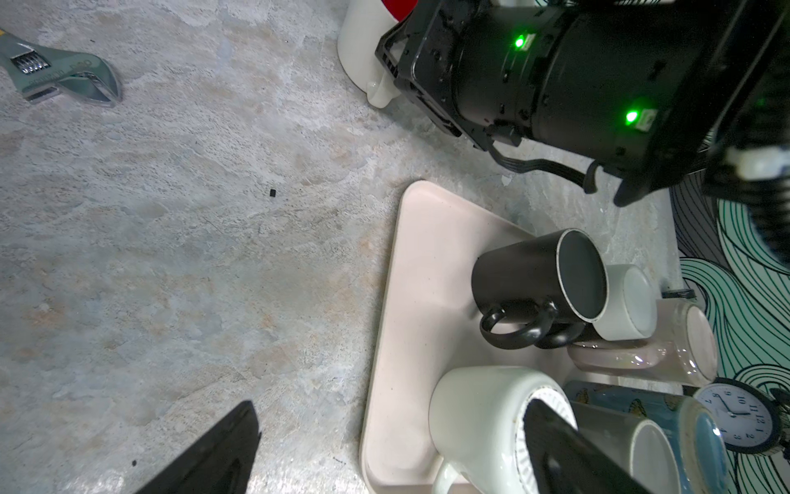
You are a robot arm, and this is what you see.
Input: Compared with the beige tray at (432, 340), is the gripper farther left?
a: No b: Yes
Output: b
Input: camera fixed. does the black mug move left or right to get centred horizontally?
a: left b: right
Output: a
